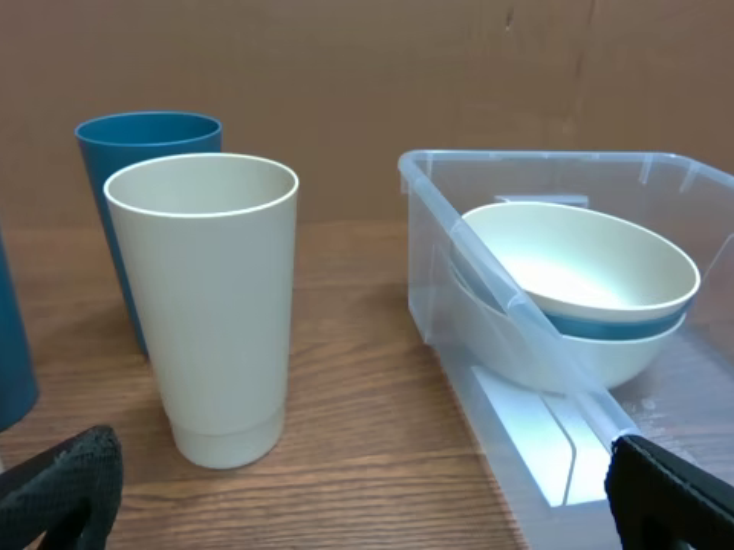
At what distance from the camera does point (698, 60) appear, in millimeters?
Maybe 601 millimeters.
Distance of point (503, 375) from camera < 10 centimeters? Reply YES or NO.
NO
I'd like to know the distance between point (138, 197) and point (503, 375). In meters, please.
Around 0.215 meters.
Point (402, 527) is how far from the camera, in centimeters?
Roughly 26.7 centimeters.
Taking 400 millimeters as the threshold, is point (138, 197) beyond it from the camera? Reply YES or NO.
NO
